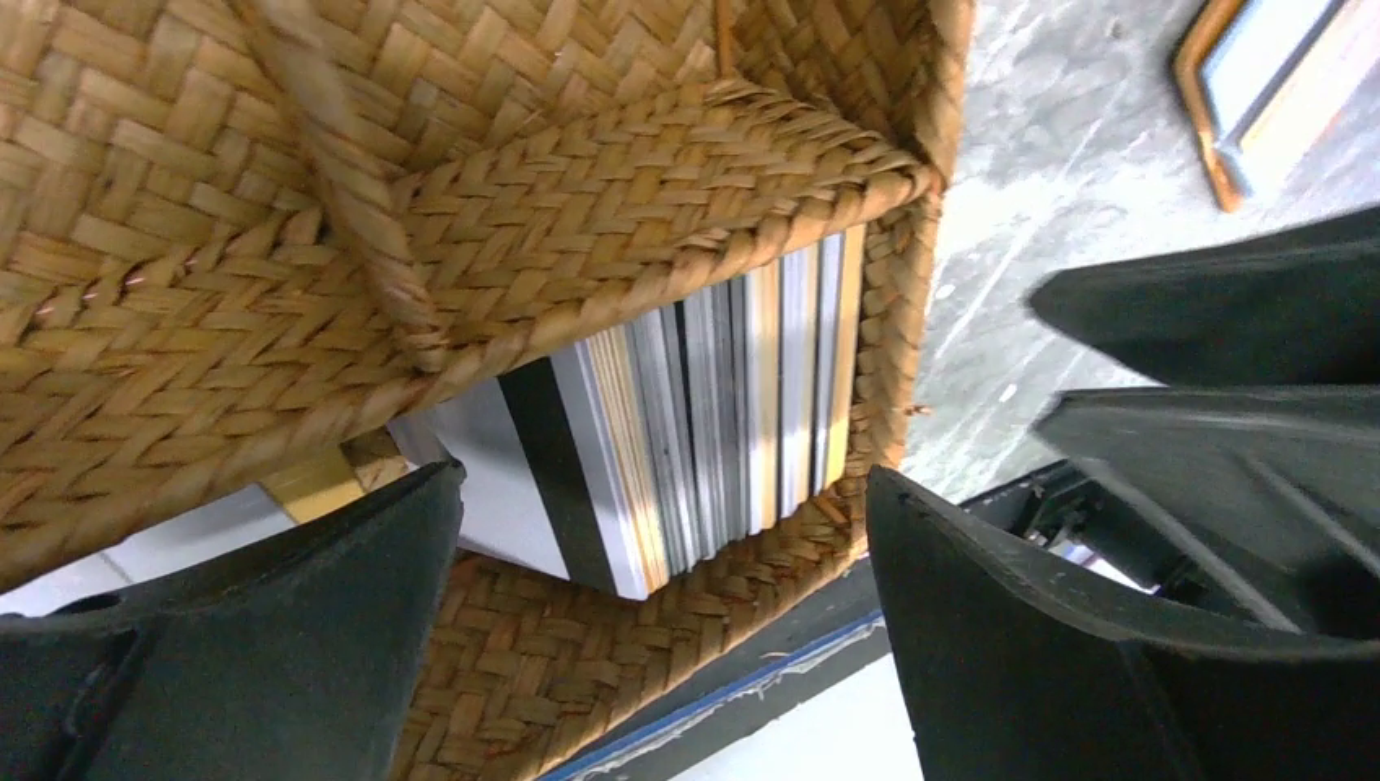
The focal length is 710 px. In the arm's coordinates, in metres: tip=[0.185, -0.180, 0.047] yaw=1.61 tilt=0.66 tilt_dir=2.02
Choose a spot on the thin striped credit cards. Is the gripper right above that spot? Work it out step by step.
Thin striped credit cards: pixel (700, 423)
Where the gripper would land: (659, 477)
Gap right in the picture ~ 0.006 m
Gap up in the picture ~ 0.016 m
Picture right, in the arm's axes = (cos(yaw), sin(yaw)) = (cos(1.61), sin(1.61)) = (-0.039, 0.999)
Picture up, in the arm's axes = (-sin(yaw), cos(yaw)) = (-0.999, -0.039)
Move = gap right * picture right + gap up * picture up = 0.006 * (-0.039, 0.999) + 0.016 * (-0.999, -0.039) = (-0.016, 0.005) m
Target = tip + move = (0.185, -0.180) + (-0.016, 0.005) = (0.169, -0.175) m
Length of the move = sqrt((-0.016)**2 + 0.005**2) = 0.017 m
Lined up (within 0.02 m)? 0.017 < 0.02, so yes
